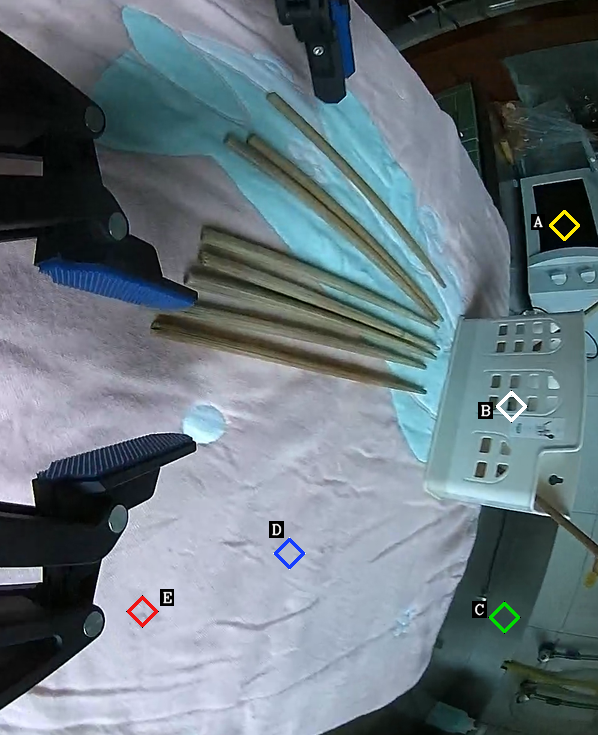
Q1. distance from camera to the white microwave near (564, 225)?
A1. 0.698 m

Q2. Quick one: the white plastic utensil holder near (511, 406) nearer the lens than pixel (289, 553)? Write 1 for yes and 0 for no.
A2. 0

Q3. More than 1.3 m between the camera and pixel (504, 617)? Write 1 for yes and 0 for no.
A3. 0

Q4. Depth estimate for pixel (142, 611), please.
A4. 0.135 m

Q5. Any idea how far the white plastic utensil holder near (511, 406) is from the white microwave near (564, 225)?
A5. 0.738 m

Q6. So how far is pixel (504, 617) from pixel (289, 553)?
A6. 0.936 m

